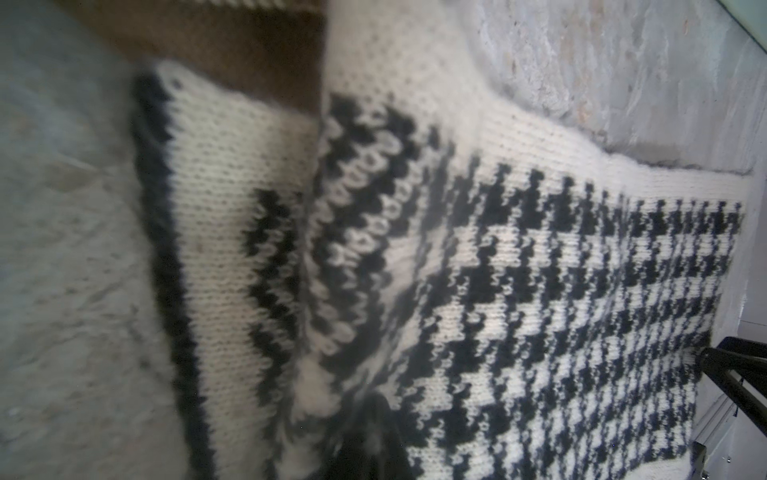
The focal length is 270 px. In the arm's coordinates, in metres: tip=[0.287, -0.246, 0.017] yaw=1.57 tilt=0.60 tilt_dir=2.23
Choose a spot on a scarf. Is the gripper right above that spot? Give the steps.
Scarf: at (539, 291)
Where the gripper would land: (374, 394)
Gap right in the picture ≈ 0.079 m
Gap up in the picture ≈ 0.028 m
Picture right, in the arm's axes = (cos(yaw), sin(yaw)) = (cos(1.57), sin(1.57)) = (0.001, 1.000)
Picture up, in the arm's axes = (-sin(yaw), cos(yaw)) = (-1.000, 0.001)
Move = gap right × picture right + gap up × picture up = 0.079 × (0.001, 1.000) + 0.028 × (-1.000, 0.001) = (-0.028, 0.079) m
Goal = tip + move = (0.287, -0.246) + (-0.028, 0.079) = (0.259, -0.167) m
Distance to move = √((-0.028)² + 0.079²) = 0.084 m
Lined up (within 0.02 m)? 0.084 ≥ 0.02, so no
